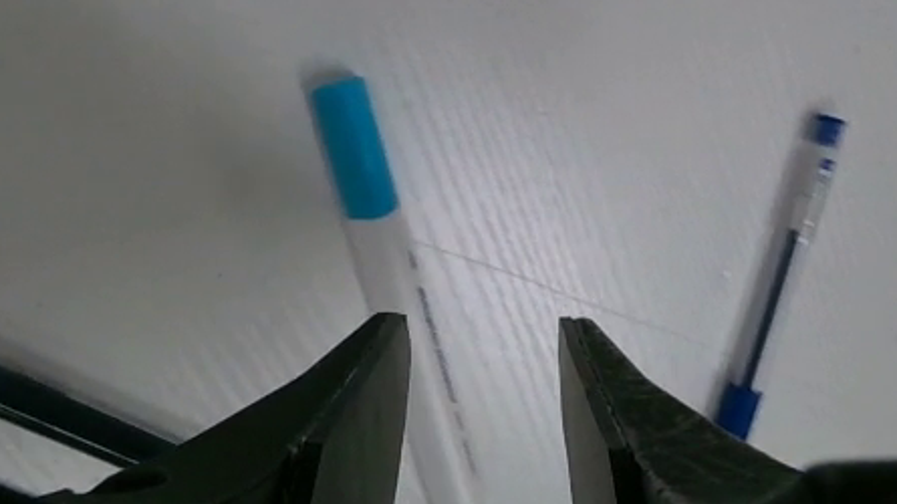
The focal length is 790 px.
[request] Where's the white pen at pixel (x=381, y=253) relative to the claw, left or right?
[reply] Left.
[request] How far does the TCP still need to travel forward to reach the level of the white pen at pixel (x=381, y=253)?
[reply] 3.5 centimetres.
